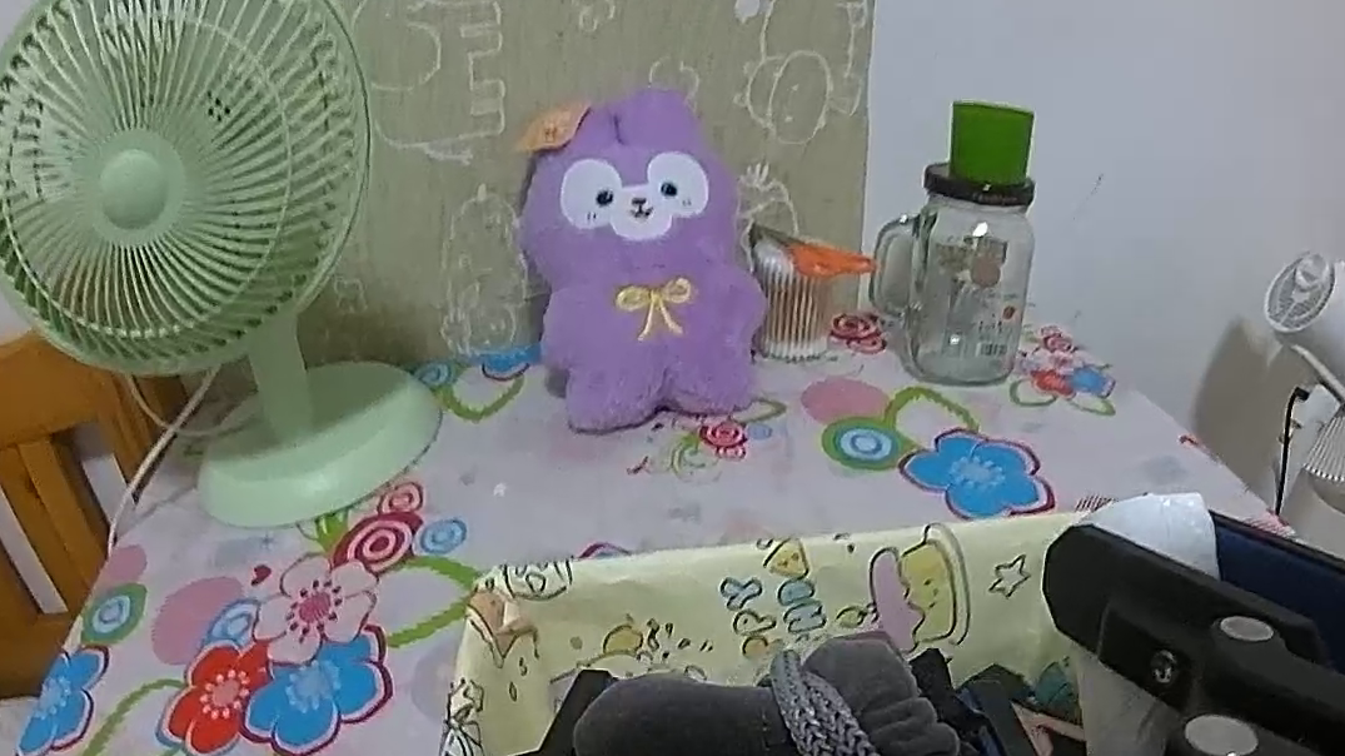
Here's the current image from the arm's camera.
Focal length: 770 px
If a sorter got both items wrong, which would it have put in the 'small' bin: the green cap at (992, 139) or the purple plush toy?
Answer: the purple plush toy
If a reach ended at the green fan instead of the purple plush toy, which way must the arm go to fix it, left or right?
Answer: right
Which one is the better candidate to be covered up by placing the other over it, the green cap at (992, 139) or the purple plush toy?
Answer: the green cap
To stop the green fan from being pushed sideways into the purple plush toy, which side of the green fan should a stopper go on, right or left, as the camera sees it?
Answer: right
Would the green fan need a longer hook than the purple plush toy to pull it in to the camera?
Answer: no
